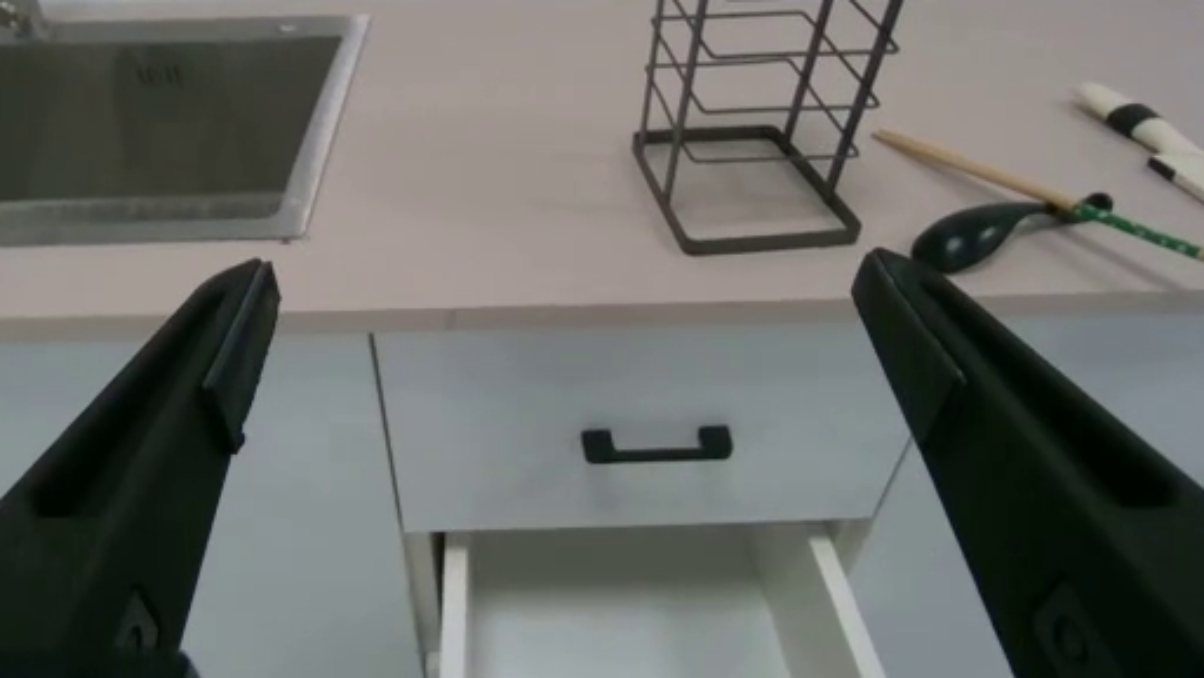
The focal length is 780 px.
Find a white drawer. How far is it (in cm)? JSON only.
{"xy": [683, 617], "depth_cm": 72.3}
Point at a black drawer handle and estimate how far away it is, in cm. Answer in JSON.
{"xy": [713, 450], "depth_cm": 52.2}
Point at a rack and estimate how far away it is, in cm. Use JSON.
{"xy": [739, 130], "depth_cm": 59.6}
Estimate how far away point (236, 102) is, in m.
0.815
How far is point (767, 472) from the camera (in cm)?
56.5
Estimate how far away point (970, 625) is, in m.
0.750
